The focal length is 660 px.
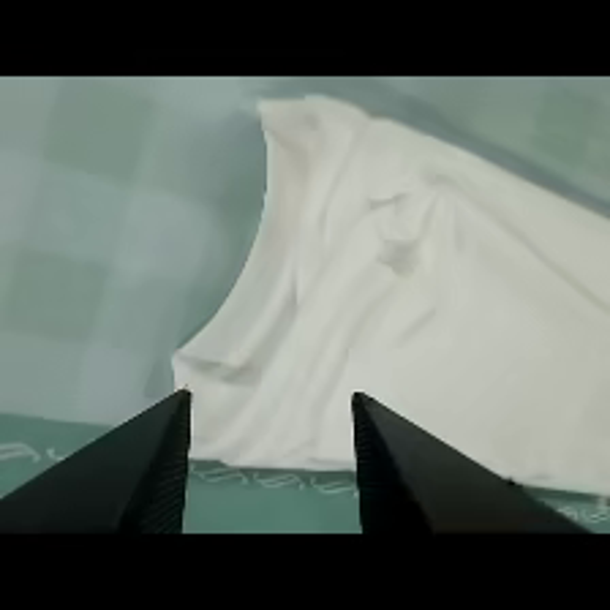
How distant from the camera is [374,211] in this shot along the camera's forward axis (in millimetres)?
330

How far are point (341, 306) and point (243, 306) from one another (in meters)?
0.053

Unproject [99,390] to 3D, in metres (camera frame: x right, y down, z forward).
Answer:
(-0.087, 0.035, 0.307)

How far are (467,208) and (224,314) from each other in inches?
5.56

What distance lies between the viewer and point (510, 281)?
36.9 cm

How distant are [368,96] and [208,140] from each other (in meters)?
0.082

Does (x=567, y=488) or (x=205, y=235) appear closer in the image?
(x=205, y=235)

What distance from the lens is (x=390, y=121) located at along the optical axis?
32.0 cm

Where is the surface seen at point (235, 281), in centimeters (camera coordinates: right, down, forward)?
(-2.4, -1.6, 31.6)

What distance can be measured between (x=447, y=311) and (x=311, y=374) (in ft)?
0.277

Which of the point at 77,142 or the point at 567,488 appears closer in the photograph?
the point at 77,142

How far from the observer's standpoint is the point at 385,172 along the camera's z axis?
325mm

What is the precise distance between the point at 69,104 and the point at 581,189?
0.275 metres

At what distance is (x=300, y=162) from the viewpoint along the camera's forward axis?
308 mm

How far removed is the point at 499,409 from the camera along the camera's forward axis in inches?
15.33

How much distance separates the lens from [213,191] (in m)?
0.301

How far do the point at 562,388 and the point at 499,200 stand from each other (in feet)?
0.426

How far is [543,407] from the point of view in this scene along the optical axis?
40.1 cm

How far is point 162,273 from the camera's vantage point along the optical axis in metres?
0.303

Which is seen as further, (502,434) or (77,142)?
(502,434)

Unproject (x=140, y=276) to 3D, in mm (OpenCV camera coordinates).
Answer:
(-66, -18, 300)
